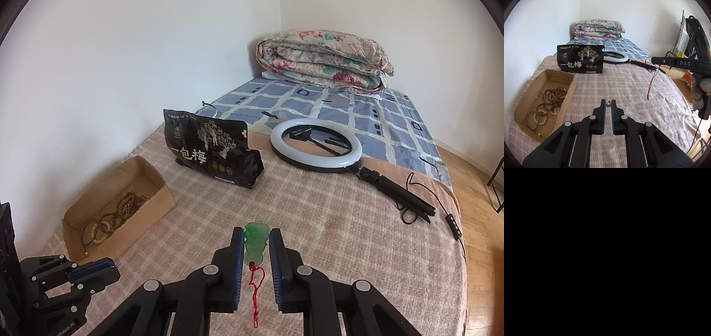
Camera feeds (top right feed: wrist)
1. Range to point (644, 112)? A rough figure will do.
Its depth is about 27 cm.
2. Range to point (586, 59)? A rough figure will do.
Its depth is about 36 cm.
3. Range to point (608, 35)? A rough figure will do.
Its depth is about 102 cm.
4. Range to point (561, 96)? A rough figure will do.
Its depth is about 26 cm.
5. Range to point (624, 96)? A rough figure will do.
Its depth is about 32 cm.
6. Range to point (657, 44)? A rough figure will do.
Its depth is about 160 cm.
